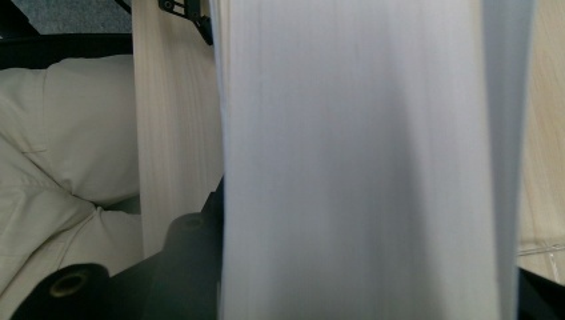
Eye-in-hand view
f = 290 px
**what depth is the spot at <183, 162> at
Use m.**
0.276

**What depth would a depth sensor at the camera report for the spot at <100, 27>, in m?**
0.998

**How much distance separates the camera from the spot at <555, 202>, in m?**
0.284

